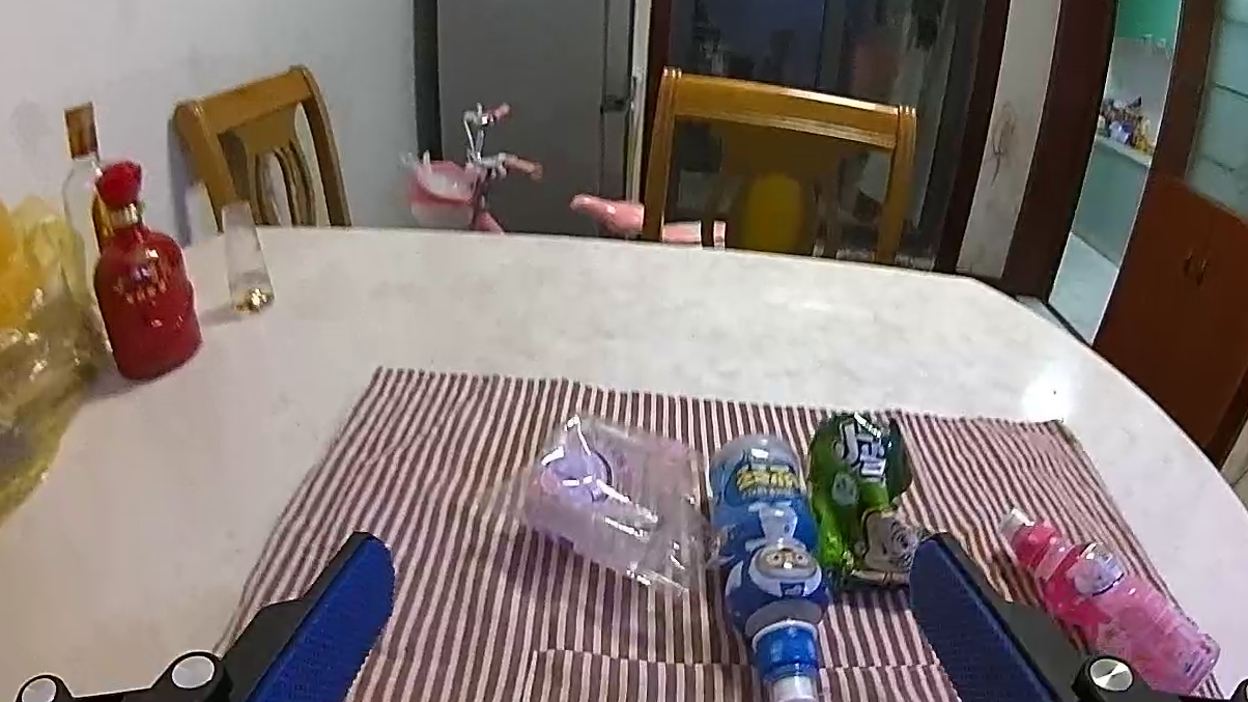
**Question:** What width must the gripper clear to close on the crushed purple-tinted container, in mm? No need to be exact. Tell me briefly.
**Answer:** Around 106 millimeters across.

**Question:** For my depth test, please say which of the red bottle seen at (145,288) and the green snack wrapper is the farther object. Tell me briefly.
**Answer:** I'd go with the red bottle.

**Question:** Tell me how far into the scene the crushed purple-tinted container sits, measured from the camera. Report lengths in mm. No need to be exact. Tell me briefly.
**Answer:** 352 millimeters, roughly.

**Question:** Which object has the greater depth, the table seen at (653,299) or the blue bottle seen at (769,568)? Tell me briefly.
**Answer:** The farther one is the table.

